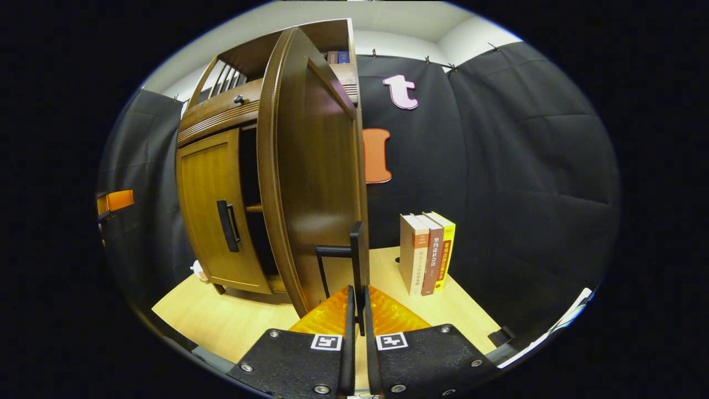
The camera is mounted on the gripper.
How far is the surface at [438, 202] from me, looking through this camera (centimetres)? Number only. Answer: 98.0
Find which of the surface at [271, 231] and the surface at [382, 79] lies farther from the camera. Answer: surface at [382, 79]
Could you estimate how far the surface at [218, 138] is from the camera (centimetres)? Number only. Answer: 31.6
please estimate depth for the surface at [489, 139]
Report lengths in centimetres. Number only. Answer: 72.6
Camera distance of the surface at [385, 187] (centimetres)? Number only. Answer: 96.7
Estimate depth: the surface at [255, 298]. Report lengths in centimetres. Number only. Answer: 48.8
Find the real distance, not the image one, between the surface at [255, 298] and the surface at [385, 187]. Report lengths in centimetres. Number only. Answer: 87.2
